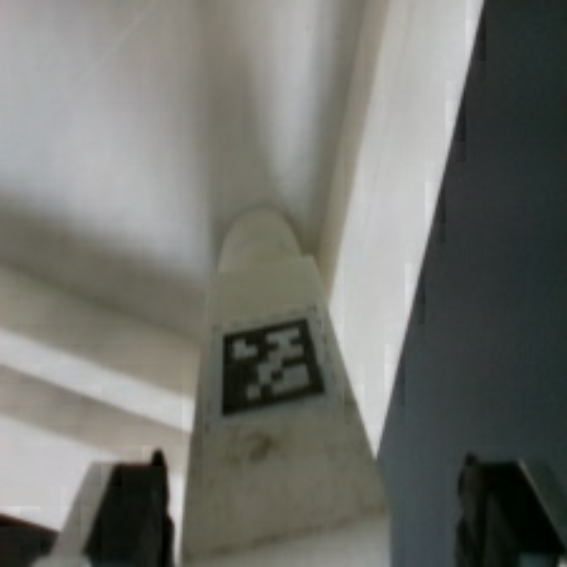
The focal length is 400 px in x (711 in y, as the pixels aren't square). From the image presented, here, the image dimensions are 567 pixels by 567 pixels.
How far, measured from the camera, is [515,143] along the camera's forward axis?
0.154m

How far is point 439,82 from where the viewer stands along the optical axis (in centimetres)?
11.7

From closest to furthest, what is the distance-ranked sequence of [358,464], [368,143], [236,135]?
[358,464], [368,143], [236,135]

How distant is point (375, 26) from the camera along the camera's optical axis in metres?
0.119

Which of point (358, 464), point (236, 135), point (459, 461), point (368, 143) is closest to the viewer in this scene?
point (358, 464)

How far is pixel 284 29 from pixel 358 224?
4.7 centimetres

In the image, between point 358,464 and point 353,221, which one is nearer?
point 358,464

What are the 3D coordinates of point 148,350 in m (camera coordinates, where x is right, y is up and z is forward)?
(-0.047, -0.014, 0.136)

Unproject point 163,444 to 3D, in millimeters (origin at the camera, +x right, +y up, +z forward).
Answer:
(-41, -30, 131)

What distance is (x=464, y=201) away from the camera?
156 mm

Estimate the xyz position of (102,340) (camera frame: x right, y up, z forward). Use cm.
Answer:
(-6.1, -1.1, 13.1)

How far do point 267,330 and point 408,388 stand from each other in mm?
99

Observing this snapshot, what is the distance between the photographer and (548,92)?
151 millimetres

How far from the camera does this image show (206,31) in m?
0.134

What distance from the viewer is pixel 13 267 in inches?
5.47

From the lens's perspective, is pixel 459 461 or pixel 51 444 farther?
pixel 459 461

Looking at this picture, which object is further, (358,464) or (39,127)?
(39,127)

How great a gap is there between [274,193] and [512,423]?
121 millimetres

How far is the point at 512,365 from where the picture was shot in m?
0.172

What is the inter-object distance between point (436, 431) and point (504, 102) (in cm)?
8.0

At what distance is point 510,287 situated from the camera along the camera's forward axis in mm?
165

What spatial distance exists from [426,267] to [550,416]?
2.94 inches

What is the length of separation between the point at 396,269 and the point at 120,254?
0.095 m
